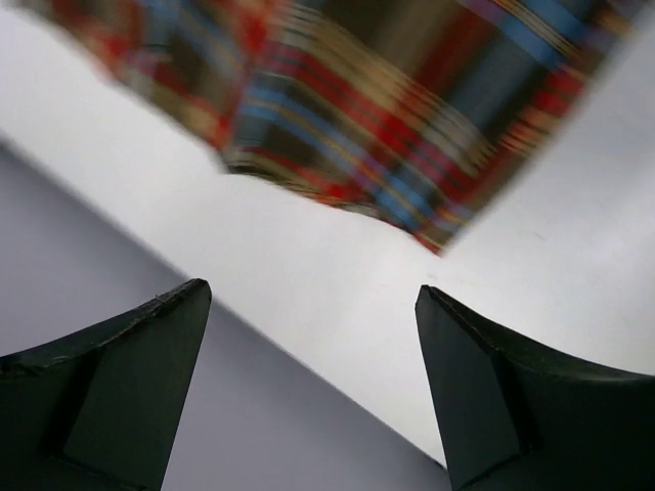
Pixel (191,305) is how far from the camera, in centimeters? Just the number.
13.4
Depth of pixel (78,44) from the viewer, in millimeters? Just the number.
328
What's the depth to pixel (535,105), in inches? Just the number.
8.0
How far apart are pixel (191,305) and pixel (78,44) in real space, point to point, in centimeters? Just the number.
31.4
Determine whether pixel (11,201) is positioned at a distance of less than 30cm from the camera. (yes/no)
No.
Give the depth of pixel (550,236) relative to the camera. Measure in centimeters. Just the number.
23.1
